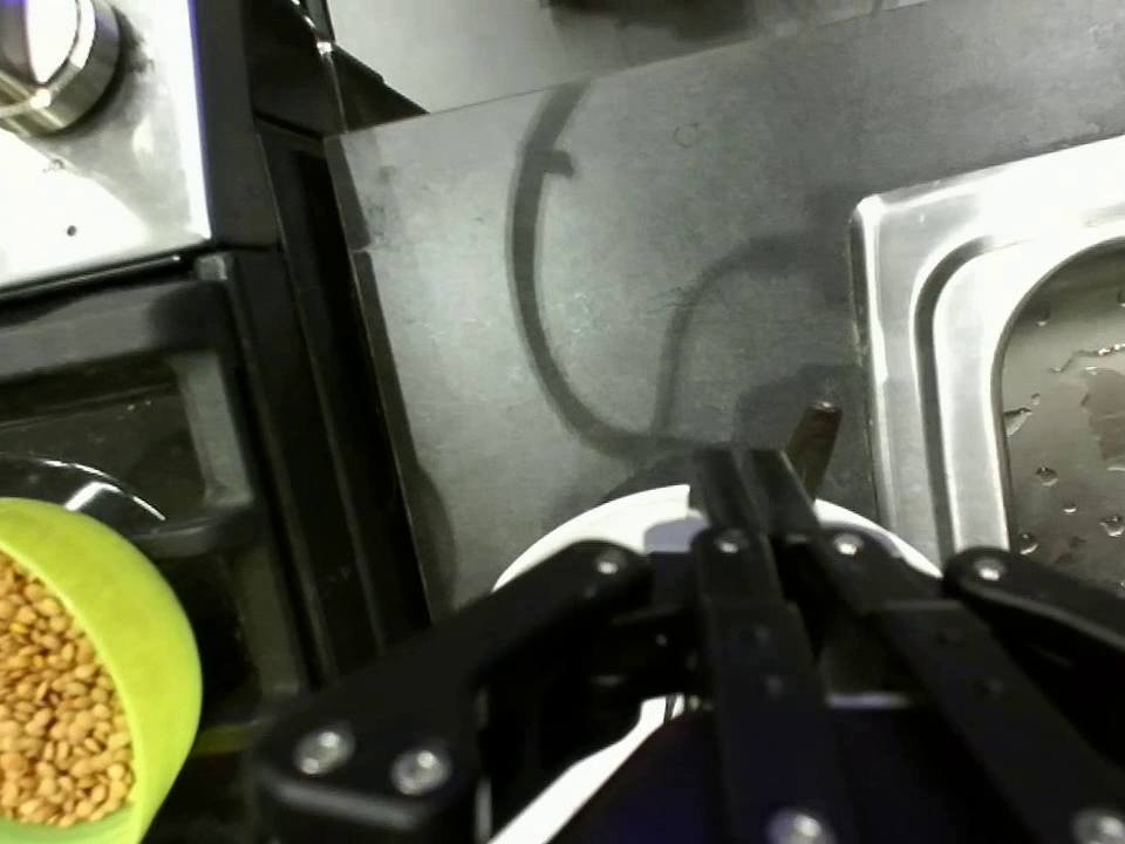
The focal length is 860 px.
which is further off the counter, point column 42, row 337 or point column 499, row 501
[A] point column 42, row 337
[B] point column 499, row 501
A
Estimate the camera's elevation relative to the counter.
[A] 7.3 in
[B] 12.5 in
B
